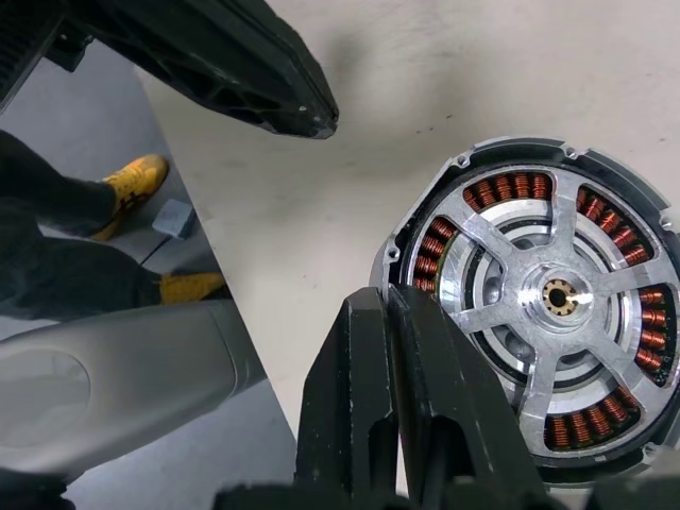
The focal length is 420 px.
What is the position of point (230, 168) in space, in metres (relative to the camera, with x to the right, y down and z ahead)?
(-0.043, -0.036, 0.171)

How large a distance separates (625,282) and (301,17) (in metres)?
0.160

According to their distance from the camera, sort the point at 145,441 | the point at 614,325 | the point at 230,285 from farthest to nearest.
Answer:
the point at 145,441 → the point at 230,285 → the point at 614,325

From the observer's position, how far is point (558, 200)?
103 millimetres

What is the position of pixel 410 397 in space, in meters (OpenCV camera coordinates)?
(0.012, 0.022, 0.066)

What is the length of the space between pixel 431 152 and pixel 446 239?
6.3cm

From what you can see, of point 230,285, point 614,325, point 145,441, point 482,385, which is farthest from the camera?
point 145,441

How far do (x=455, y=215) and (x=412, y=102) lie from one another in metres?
0.078

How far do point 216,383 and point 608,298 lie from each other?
26.2 cm

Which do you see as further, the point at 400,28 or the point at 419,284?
the point at 400,28

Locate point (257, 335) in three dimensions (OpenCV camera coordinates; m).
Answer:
(-0.029, 0.029, 0.155)

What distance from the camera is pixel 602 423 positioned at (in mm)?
95

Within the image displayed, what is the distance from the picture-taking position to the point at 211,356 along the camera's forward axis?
0.302 m

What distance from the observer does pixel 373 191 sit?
0.159m

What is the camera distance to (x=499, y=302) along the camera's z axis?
99 millimetres

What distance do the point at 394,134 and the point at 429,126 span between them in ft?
0.045

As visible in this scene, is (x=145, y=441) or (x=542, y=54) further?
(x=145, y=441)

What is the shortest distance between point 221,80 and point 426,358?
0.267 ft

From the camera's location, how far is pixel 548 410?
0.097 m

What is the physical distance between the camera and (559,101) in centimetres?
15.6

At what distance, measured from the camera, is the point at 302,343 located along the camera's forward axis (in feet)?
0.500

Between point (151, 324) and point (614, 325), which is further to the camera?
point (151, 324)

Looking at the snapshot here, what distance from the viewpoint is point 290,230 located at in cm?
16.2
